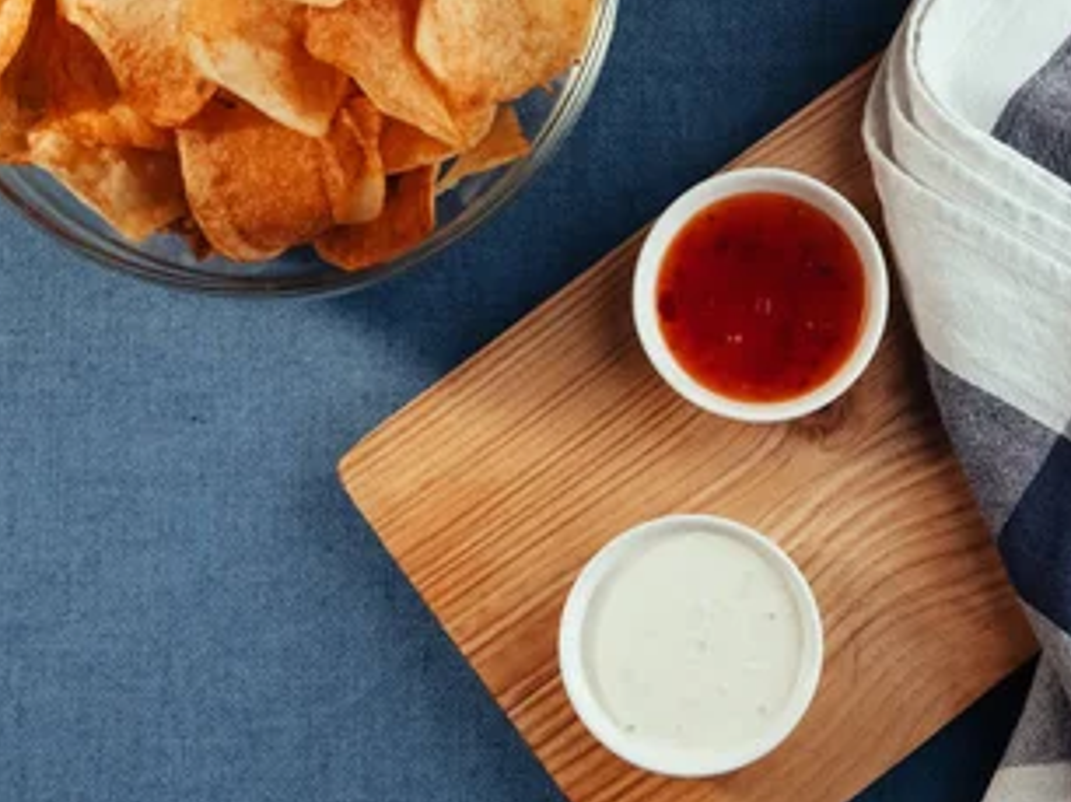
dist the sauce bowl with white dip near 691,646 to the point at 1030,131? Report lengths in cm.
Roughly 18.3 cm.
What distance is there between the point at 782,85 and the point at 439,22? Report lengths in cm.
Approximately 16.4 cm.
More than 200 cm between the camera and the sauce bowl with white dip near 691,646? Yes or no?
No
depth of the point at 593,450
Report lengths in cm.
Close to 102.5 cm.
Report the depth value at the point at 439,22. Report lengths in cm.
The depth is 91.7 cm.
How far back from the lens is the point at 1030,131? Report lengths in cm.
Somewhere near 101.6 cm.
